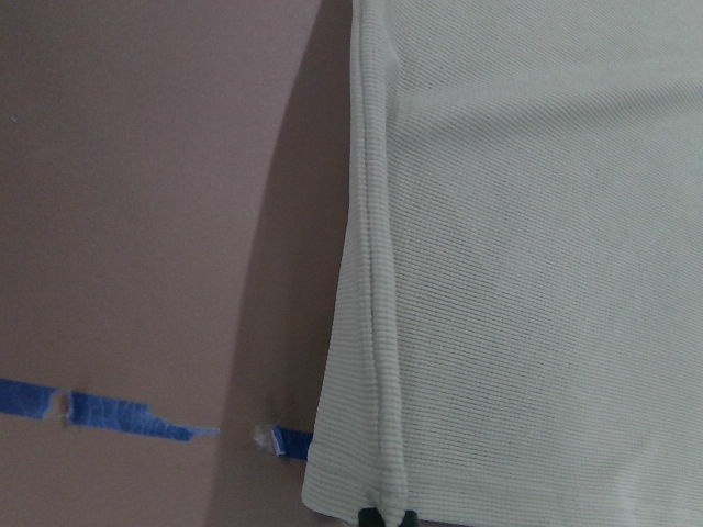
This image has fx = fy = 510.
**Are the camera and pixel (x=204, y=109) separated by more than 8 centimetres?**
yes

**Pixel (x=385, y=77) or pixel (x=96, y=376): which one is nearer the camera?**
pixel (x=96, y=376)

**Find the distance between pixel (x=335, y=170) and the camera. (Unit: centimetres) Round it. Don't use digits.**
twenty-one centimetres

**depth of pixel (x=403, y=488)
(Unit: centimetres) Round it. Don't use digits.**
sixteen centimetres

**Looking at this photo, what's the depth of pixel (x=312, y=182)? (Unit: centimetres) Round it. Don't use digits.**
twenty-one centimetres

